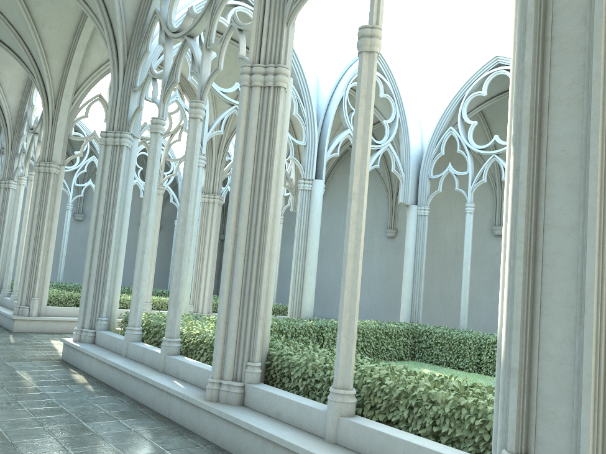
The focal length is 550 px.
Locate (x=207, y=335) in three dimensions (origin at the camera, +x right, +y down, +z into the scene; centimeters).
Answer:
(-126, 143, 726)

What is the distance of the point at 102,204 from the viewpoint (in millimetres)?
9620

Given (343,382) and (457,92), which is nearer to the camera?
(343,382)

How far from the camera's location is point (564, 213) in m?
3.23

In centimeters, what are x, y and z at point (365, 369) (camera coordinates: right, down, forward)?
(60, 136, 527)

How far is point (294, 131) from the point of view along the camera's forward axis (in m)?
18.3

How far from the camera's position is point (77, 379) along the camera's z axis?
8.05 m

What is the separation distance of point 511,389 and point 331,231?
20901 mm

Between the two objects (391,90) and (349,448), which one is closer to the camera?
(349,448)

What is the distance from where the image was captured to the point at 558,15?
342cm

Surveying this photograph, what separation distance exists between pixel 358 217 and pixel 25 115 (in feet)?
49.8

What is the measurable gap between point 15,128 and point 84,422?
45.7 feet

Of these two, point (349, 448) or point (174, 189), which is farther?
point (174, 189)

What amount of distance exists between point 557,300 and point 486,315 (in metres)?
15.5

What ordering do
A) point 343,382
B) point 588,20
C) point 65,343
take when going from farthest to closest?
point 65,343, point 343,382, point 588,20

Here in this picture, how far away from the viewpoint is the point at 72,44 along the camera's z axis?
1303 cm

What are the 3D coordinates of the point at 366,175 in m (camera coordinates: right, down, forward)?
(0.56, -0.46, 4.91)

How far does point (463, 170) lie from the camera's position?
63.2ft

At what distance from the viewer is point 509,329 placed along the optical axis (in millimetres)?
3390

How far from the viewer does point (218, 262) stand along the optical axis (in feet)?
102

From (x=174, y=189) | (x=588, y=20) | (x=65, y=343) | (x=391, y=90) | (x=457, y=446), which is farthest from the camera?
(x=174, y=189)

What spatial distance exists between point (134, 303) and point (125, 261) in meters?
20.3

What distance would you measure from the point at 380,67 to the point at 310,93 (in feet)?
8.92
